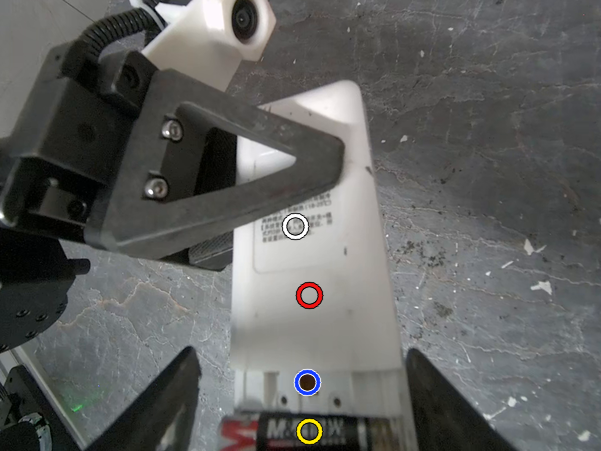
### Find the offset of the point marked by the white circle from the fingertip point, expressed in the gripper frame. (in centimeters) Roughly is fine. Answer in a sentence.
Reaching the point marked by the white circle means the fingers travel 0 cm left, 4 cm up and 2 cm forward.

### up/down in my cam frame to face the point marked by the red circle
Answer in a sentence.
In the camera picture, the vertical way to aim at the point marked by the red circle is up.

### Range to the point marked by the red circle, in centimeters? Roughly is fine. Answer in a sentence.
The estimated depth of the point marked by the red circle from the camera is 8 cm.

